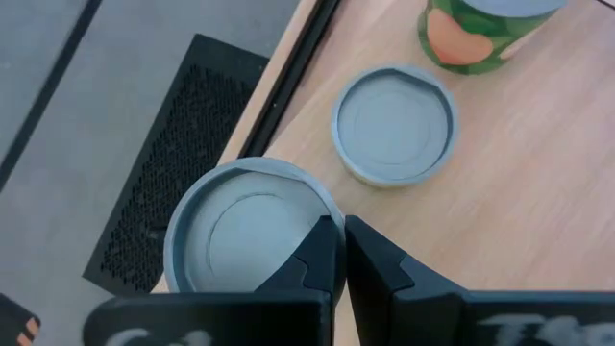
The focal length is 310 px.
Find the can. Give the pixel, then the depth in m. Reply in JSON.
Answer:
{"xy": [231, 231], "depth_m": 0.119}

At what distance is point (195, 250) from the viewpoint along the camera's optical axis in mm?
121

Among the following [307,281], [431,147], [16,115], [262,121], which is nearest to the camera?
[307,281]

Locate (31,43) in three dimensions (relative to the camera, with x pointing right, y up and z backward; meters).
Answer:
(-1.286, 0.612, -1.421)

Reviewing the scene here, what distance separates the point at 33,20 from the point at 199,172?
1.51 m

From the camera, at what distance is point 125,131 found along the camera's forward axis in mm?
1267

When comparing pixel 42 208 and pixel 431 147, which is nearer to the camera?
pixel 431 147

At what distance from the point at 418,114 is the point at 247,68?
0.56 meters

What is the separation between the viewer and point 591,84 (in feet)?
0.58

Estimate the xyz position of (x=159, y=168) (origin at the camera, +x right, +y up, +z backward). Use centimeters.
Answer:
(-32.0, 1.7, -65.4)

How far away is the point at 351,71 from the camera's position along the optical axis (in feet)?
0.66

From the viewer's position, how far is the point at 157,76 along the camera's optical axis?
1276mm

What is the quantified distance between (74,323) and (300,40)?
1428 millimetres

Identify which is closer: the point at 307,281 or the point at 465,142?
the point at 307,281

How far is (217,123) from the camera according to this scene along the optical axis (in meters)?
0.64

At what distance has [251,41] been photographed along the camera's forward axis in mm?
1198

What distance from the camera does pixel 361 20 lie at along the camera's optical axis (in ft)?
1.18

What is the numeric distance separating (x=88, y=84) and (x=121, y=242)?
1043 mm
